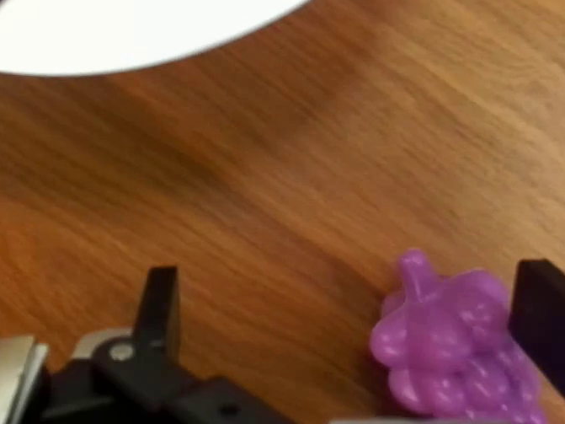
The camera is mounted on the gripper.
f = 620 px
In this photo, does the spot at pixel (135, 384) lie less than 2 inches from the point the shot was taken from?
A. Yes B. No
B
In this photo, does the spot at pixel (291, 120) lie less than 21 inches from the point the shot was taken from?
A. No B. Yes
B
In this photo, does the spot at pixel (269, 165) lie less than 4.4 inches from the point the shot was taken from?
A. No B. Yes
A
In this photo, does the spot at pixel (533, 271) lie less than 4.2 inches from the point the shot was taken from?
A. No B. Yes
A
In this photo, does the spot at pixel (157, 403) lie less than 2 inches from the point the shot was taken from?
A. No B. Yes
A
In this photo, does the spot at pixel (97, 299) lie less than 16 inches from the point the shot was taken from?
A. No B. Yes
B
